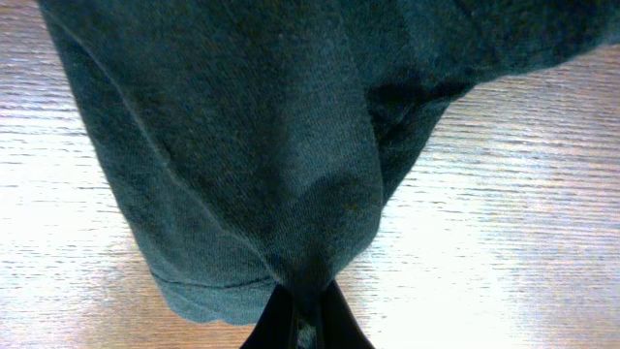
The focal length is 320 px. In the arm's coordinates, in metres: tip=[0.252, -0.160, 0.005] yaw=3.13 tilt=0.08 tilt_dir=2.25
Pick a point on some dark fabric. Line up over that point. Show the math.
Dark fabric: pixel (263, 105)
Going straight down, the gripper lands at: (306, 247)
Offset right in the picture: about -0.012 m
Offset up in the picture: about 0.053 m
Picture right, in the arm's axes = (cos(yaw), sin(yaw)) = (cos(3.13), sin(3.13)) = (-1.000, 0.012)
Picture up, in the arm's axes = (-sin(yaw), cos(yaw)) = (-0.012, -1.000)
Move = offset right * picture right + offset up * picture up = -0.012 * (-1.000, 0.012) + 0.053 * (-0.012, -1.000) = (0.011, -0.053) m
New position = tip + move = (0.252, -0.160) + (0.011, -0.053) = (0.263, -0.213) m
Length of the move = sqrt(0.011^2 + (-0.053)^2) = 0.054 m
Lined up already (within 0.02 m)? 0.054 >= 0.02, so no
